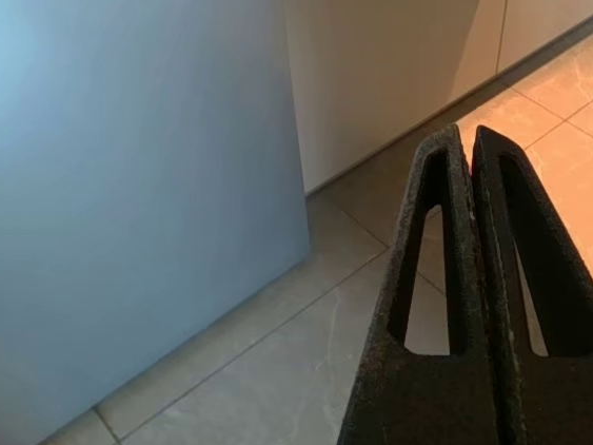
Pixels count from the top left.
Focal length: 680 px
Q1. is the spot at pixel column 210, row 43 nearer to camera compared to the spot at pixel column 254, row 310
(yes/no)
A1. yes

Q2. Work out how far the spot at pixel column 307, row 358 is from the camera's viewpoint.
A2. Close to 4.3 ft.

Q3. Is the spot at pixel column 96, row 72 more in the foreground than the spot at pixel column 355, row 332? (yes/no)
A3. yes

Q4. Is the spot at pixel column 538, row 105 set back farther from the camera than the spot at pixel column 70, row 405? (yes/no)
A4. yes

Q5. Distance of the spot at pixel column 96, row 72 relative to the spot at pixel column 70, row 405?
A5. Close to 2.0 ft.

